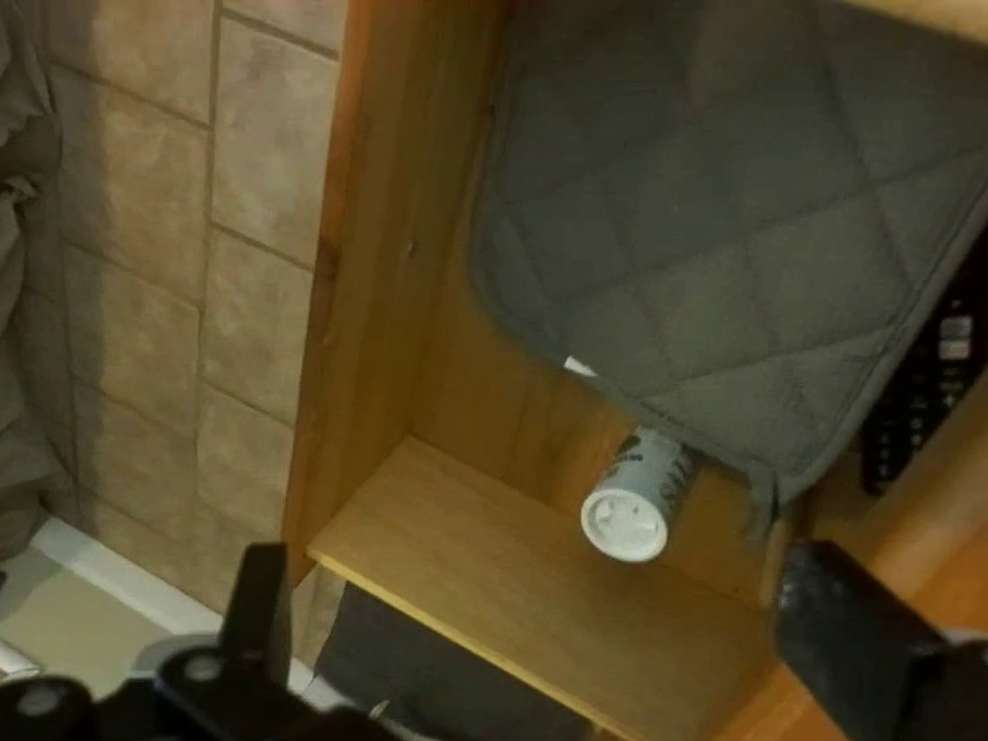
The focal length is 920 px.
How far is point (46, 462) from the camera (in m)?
2.017
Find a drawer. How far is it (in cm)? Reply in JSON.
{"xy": [538, 600], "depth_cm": 51.6}
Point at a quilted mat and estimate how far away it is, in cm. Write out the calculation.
Pixel: (738, 238)
Edge pixels: (506, 49), (932, 313)
Size in pixels = √((932 − 506)² + (313 − 49)²) = 501 px
Actual size ≈ 21.0 cm
Distance from the camera = focal length × actual size ÷ size in pixels = 920 × 21.0 ÷ 501 = 38.6 cm
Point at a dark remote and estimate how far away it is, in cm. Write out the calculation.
Pixel: (926, 387)
Edge pixels: (865, 490), (980, 304)
Size in pixels = √((980 − 865)² + (490 − 304)²) = 219 px
Actual size ≈ 9.7 cm
Distance from the camera = focal length × actual size ÷ size in pixels = 920 × 9.7 ÷ 219 = 40.7 cm
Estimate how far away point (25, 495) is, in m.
2.089
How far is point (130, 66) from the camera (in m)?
1.355
